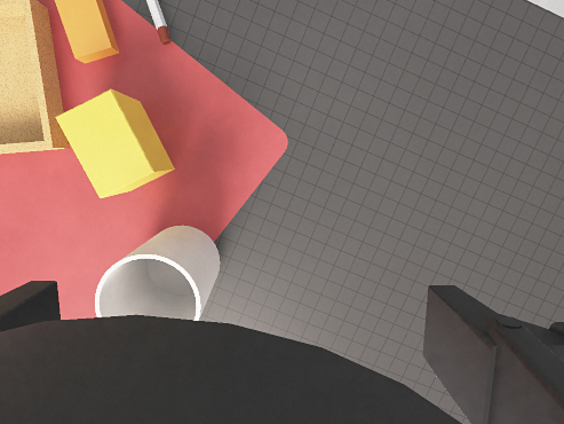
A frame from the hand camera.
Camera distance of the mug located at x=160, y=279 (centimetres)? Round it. 36 centimetres
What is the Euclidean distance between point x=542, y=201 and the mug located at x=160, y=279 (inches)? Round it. 15 inches
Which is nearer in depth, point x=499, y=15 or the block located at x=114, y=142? The block located at x=114, y=142
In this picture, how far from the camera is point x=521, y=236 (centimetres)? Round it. 37 centimetres
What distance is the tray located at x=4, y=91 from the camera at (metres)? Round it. 0.33 metres
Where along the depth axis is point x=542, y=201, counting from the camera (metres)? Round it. 0.37 metres
